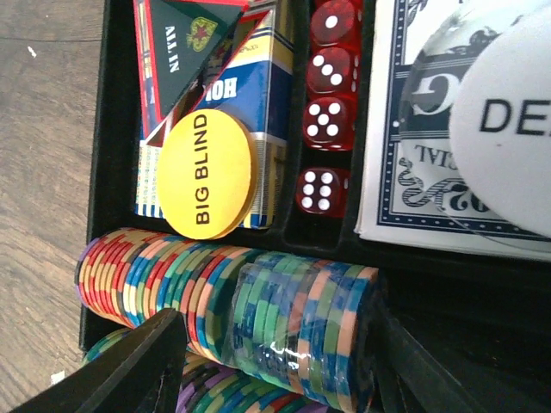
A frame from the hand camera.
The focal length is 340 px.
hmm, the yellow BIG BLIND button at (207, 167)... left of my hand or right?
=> Left
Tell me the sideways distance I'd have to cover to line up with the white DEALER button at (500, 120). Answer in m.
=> 0.045 metres right
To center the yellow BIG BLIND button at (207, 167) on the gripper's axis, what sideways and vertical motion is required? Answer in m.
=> 0.025 metres left, 0.034 metres up
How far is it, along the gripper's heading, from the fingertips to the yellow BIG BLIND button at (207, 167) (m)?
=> ~0.041 metres
